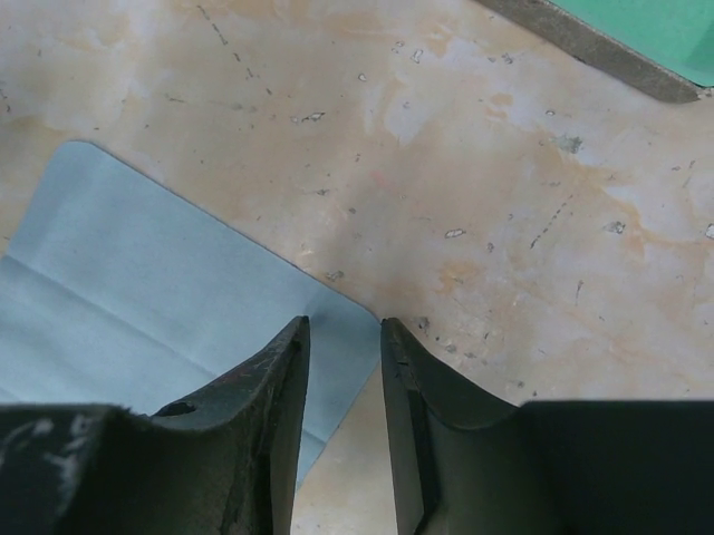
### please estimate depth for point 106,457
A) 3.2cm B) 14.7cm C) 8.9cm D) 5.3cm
A) 3.2cm

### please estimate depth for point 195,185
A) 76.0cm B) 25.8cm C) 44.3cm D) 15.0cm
D) 15.0cm

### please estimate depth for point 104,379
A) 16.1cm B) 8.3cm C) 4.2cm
A) 16.1cm

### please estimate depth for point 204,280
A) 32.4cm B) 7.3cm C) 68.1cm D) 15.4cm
D) 15.4cm

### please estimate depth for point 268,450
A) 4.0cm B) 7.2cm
B) 7.2cm

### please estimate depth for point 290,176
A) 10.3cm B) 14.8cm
B) 14.8cm

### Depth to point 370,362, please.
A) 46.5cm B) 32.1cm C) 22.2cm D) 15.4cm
D) 15.4cm

